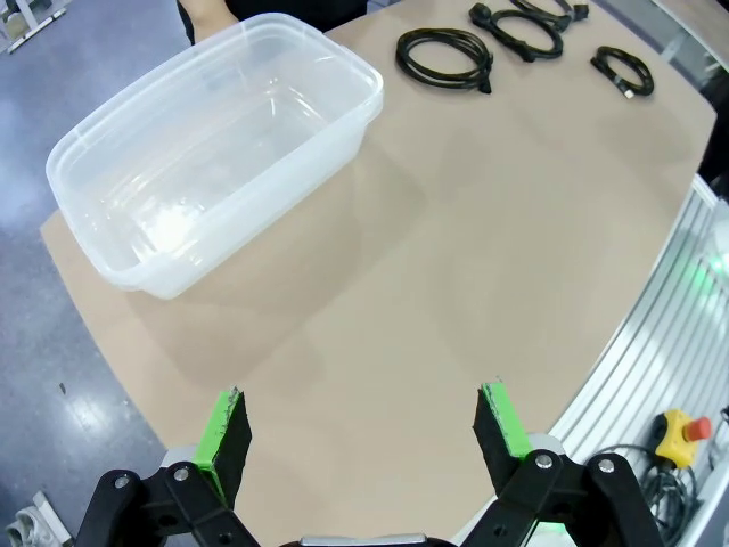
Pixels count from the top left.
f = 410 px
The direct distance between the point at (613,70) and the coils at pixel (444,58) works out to 374 mm.
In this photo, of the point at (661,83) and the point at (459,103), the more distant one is the point at (661,83).
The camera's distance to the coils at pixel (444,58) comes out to 573 mm.
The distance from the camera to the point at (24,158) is 1389 mm.
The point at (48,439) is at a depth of 1023 mm.
